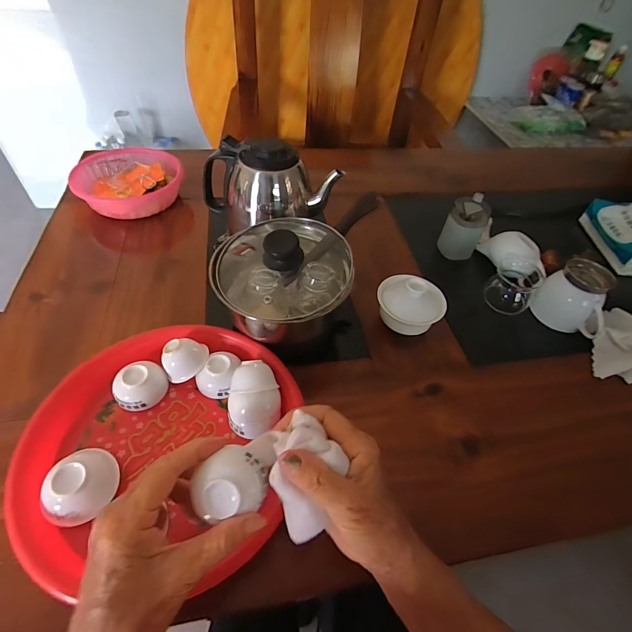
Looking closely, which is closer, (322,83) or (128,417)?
(128,417)

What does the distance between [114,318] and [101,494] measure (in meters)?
0.23

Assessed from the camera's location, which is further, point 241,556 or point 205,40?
point 205,40

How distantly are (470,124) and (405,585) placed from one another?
1714 mm

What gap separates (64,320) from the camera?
0.45 metres

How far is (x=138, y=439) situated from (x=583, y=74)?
1.98 meters

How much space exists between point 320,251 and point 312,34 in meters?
1.16

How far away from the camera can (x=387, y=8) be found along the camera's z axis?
122.7 centimetres

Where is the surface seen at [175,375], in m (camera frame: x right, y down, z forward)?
(-0.153, 0.065, 0.390)

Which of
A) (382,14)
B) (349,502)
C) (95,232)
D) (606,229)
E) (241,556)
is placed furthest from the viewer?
(382,14)

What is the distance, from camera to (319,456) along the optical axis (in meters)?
0.24

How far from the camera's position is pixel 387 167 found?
1.20 meters

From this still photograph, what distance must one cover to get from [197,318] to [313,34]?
1208 mm

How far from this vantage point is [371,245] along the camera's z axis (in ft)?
2.01

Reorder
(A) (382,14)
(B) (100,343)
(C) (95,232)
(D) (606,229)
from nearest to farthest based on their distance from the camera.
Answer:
(B) (100,343), (C) (95,232), (D) (606,229), (A) (382,14)

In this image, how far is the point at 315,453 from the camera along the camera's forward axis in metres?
0.24

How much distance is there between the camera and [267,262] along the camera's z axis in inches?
15.49

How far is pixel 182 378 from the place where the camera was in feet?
1.29

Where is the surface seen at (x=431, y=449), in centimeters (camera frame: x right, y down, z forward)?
(12.1, 14.0, 37.4)

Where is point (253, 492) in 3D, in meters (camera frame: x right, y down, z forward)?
(-0.043, 0.122, 0.247)

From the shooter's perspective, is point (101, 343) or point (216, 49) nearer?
point (101, 343)

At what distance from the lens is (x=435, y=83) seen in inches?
59.36

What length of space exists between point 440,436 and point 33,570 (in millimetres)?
367
